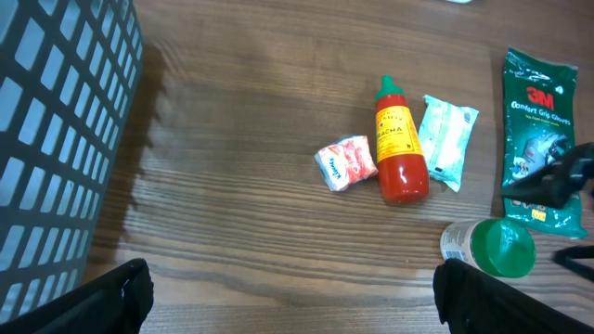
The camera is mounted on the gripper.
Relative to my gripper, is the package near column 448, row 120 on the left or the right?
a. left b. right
b

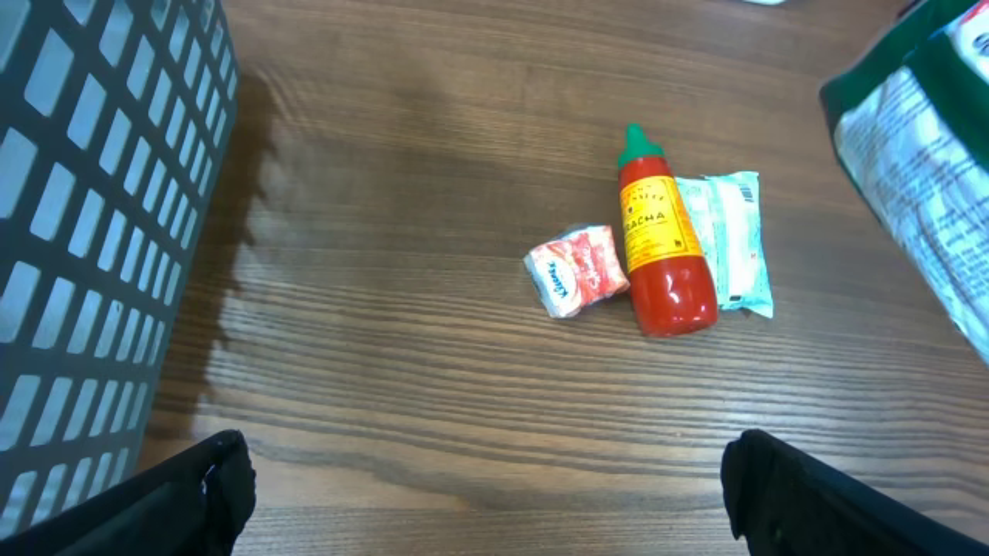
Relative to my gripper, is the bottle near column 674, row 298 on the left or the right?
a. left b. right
b

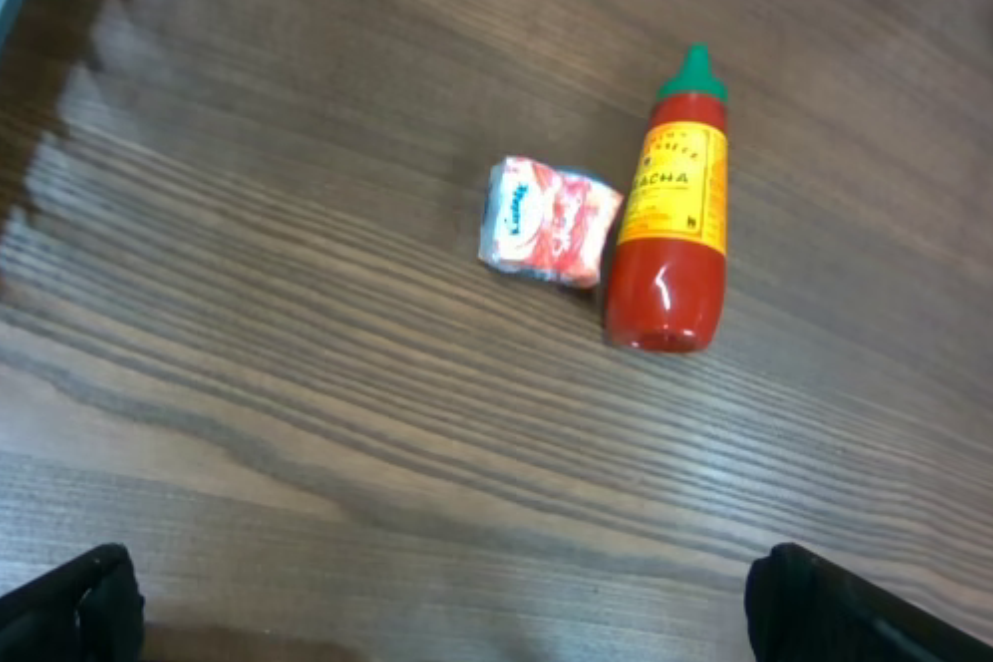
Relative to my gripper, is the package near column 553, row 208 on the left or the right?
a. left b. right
b

